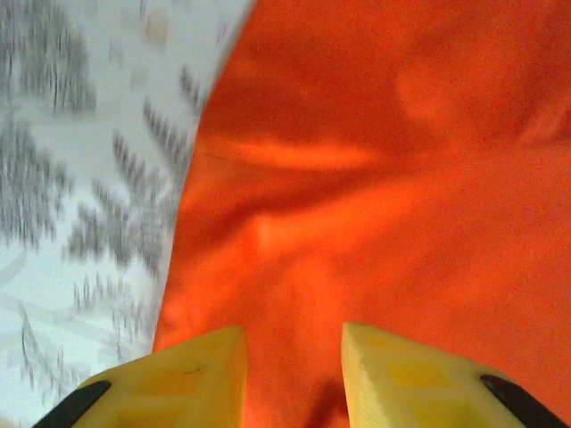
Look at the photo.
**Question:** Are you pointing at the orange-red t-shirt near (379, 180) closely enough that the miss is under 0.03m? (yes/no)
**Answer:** No.

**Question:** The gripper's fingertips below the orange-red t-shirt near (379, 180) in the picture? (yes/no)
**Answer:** Yes.

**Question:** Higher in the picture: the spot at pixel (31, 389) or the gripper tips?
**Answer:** The gripper tips.

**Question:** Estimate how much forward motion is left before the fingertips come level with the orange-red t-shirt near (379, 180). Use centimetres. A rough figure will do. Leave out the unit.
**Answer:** 8

